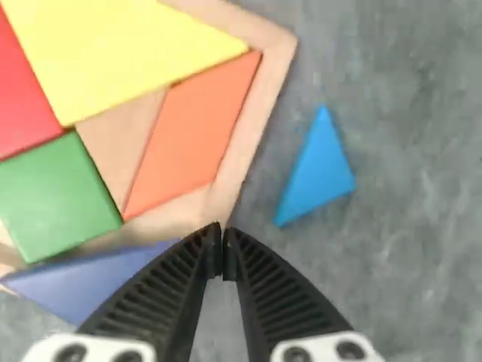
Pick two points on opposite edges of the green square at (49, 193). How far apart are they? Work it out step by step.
Physical size ≈ 3.5 cm
Endpoints: (31, 150), (73, 246)
Apparent size = √((73 − 31)² + (246 − 150)²) = 105 px
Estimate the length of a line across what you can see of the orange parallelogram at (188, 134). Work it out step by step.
Physical size ≈ 2.6 cm
Endpoints: (155, 121), (225, 149)
Apparent size = √((225 − 155)² + (149 − 121)²) = 75 px
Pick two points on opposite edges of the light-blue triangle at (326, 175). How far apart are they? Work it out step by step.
Physical size ≈ 2.4 cm
Endpoints: (296, 163), (354, 187)
Apparent size = √((354 − 296)² + (187 − 163)²) = 63 px
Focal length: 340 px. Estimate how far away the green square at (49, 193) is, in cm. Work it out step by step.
Depth = focal length × physical size / apparent size = 340 × 3.5 / 105 = 11.3 cm
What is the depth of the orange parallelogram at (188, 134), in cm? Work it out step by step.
Depth = focal length × physical size / apparent size = 340 × 2.6 / 75 = 11.8 cm
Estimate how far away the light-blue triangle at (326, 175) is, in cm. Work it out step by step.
Depth = focal length × physical size / apparent size = 340 × 2.4 / 63 = 13.0 cm
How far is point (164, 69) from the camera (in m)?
0.115
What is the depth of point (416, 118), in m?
0.137
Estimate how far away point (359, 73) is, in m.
0.133
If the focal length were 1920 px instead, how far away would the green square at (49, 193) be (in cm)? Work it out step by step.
Depth = focal length × physical size / apparent size = 1920 × 3.5 / 105 = 64.0 cm
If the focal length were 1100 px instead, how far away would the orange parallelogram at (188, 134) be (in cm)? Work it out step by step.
Depth = focal length × physical size / apparent size = 1100 × 2.6 / 75 = 38.1 cm
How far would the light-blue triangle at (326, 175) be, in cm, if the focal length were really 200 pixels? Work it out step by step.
Depth = focal length × physical size / apparent size = 200 × 2.4 / 63 = 7.6 cm
